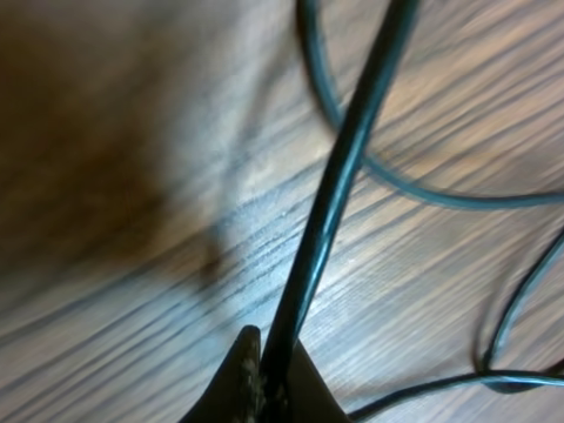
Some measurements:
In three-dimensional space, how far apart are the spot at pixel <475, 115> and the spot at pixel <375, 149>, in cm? 3.5 cm
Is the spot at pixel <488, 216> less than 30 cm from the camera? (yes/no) yes
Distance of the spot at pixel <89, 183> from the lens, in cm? 7.9 cm
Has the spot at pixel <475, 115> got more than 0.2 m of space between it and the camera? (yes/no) no
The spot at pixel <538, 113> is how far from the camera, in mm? 124 mm
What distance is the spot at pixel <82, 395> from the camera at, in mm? 102 mm
